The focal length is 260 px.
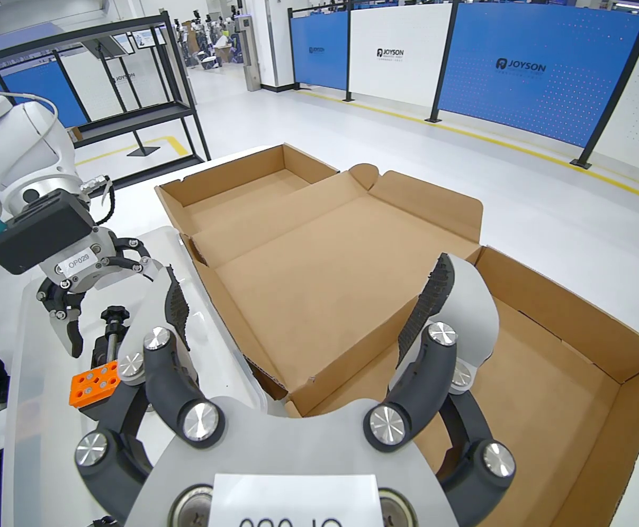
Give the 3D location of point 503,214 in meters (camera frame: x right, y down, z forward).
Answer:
(1.146, -0.301, 1.624)

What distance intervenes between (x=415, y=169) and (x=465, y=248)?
6.473 feet

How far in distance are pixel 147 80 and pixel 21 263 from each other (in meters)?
4.207

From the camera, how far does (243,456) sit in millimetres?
55

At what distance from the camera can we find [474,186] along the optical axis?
1864 millimetres

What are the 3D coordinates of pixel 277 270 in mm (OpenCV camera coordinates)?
(-61, 11, 340)

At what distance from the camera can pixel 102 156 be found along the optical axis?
99.82 inches

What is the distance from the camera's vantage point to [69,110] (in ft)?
6.425

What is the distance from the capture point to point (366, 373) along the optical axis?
29.1 centimetres

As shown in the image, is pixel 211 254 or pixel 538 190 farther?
pixel 538 190

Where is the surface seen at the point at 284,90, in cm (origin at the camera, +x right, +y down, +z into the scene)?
(-65.8, -303.0, 431.9)

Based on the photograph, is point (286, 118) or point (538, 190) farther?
point (286, 118)

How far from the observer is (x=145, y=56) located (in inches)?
112.00

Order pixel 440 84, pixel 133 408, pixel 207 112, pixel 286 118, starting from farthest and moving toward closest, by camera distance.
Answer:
pixel 207 112
pixel 286 118
pixel 440 84
pixel 133 408

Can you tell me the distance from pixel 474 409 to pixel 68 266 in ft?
1.133

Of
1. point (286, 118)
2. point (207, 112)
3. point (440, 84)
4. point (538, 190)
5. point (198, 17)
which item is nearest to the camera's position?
point (538, 190)

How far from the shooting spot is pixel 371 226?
398mm

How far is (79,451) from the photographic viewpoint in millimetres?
58

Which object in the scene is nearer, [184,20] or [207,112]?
[207,112]

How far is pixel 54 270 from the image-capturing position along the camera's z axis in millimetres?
236

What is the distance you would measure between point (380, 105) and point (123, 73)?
10.708ft

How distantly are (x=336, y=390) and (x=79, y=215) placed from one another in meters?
0.282

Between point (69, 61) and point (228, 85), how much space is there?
7.627ft
